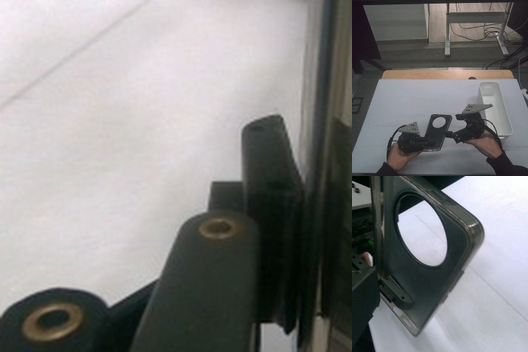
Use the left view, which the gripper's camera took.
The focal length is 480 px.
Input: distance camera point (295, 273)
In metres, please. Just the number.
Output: 0.084
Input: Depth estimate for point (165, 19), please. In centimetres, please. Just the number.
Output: 25.7
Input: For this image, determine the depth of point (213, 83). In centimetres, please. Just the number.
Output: 23.7
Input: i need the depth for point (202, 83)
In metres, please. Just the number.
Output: 0.235
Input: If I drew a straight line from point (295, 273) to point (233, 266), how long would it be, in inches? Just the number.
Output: 0.8
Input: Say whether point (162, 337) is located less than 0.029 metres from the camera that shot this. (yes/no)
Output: no
